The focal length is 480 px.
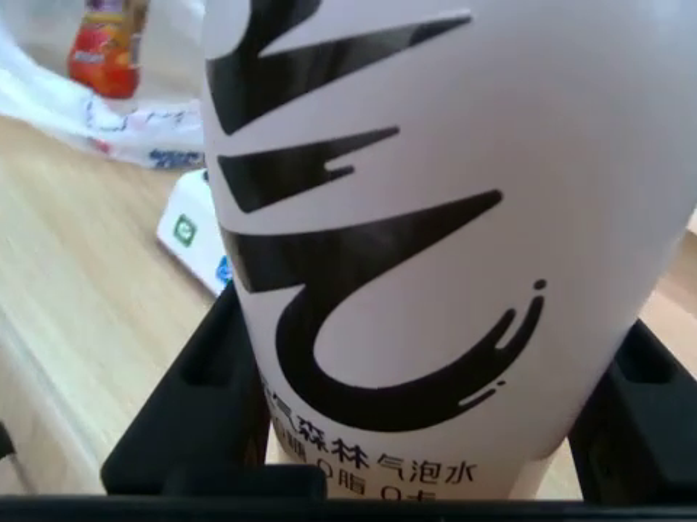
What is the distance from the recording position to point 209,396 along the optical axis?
0.258 feet

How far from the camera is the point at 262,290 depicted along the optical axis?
6.9 cm

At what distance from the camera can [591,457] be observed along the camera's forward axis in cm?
8.3

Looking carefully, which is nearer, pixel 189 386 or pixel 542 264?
pixel 542 264

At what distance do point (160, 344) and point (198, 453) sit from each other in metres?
0.231

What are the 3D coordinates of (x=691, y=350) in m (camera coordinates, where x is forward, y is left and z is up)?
(0.482, -0.366, -0.095)

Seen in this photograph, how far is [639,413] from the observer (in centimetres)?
7.0

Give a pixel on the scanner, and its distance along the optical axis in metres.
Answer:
(196, 238), 0.325 metres

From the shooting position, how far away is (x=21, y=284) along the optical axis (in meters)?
0.278

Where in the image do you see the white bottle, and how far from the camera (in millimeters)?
(478, 248), 56 millimeters

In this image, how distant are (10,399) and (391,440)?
27.9 centimetres

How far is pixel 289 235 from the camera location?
0.201 feet

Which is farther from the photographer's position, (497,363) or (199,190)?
(199,190)

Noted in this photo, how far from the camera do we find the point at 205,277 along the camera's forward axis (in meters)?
0.324

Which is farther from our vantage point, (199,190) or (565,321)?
(199,190)

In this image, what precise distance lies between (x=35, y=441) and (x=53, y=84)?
0.981 ft

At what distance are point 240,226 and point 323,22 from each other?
29 mm

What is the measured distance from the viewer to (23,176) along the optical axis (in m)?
0.349

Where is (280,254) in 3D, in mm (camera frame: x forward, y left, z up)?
(63, 9, 1)
